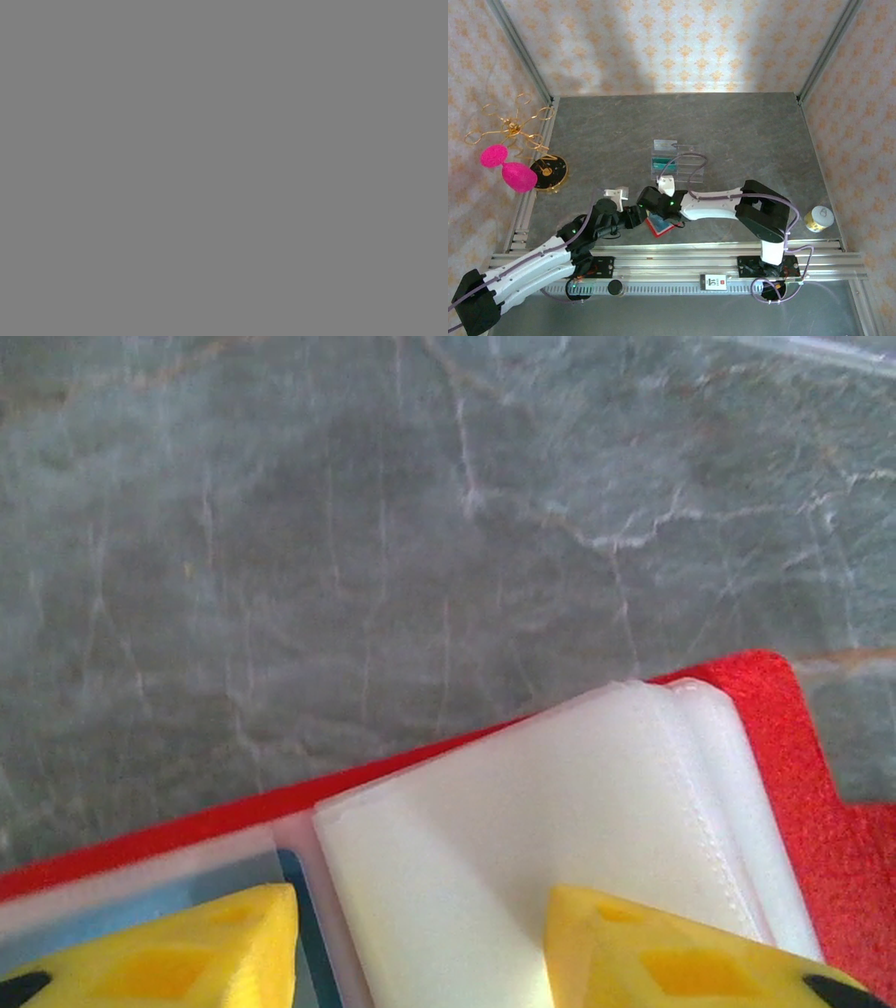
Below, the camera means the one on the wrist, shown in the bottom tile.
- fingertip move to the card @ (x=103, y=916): Left by 5.6 cm / down by 0.8 cm / forward by 0.6 cm
